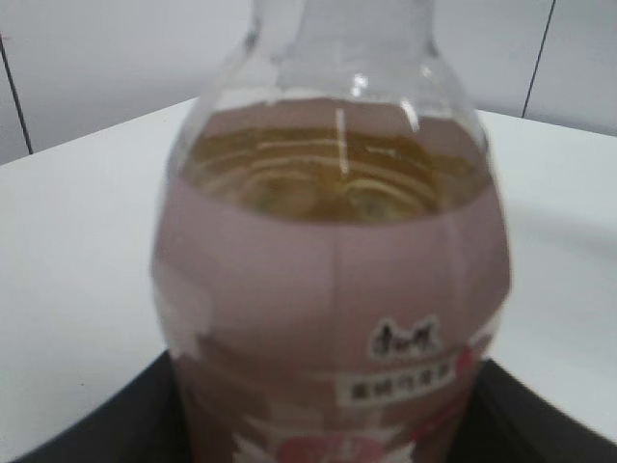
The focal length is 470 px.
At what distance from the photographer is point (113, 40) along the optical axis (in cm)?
46.2

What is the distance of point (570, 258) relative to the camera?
305 millimetres

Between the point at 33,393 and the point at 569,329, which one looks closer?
the point at 33,393

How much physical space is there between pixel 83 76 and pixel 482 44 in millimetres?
410

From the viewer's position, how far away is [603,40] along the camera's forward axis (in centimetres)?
48.1

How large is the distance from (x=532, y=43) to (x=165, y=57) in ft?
1.283

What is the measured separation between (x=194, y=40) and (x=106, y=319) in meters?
0.411

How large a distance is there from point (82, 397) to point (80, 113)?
36.2cm

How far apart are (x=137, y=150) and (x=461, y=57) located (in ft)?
1.209

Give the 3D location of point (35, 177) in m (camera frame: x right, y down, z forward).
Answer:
(-0.169, -0.025, 0.292)

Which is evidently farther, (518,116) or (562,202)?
(518,116)

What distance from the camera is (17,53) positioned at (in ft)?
1.303

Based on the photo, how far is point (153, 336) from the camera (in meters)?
0.201

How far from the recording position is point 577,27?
483mm

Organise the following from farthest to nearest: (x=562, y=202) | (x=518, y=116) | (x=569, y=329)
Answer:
1. (x=518, y=116)
2. (x=562, y=202)
3. (x=569, y=329)

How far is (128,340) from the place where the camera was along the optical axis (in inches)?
7.77

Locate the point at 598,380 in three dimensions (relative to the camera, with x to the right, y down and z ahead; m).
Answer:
(0.131, 0.074, 0.219)

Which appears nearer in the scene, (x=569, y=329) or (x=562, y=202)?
(x=569, y=329)

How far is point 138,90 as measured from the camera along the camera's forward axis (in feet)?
1.651

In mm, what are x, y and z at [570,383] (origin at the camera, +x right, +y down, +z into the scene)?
(116, 74, 214)

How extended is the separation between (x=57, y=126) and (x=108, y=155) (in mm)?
153

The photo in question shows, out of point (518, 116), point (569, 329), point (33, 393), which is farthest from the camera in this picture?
point (518, 116)

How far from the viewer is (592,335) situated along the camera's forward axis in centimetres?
24.5
